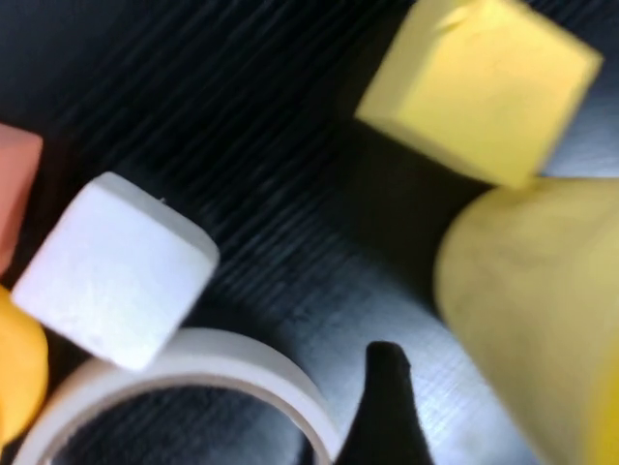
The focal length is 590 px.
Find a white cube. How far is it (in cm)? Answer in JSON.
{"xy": [123, 266], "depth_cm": 15.3}
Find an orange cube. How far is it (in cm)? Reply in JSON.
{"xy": [20, 145], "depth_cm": 14.8}
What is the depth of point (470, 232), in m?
0.174
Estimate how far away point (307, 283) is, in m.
0.190
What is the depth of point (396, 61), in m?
0.168
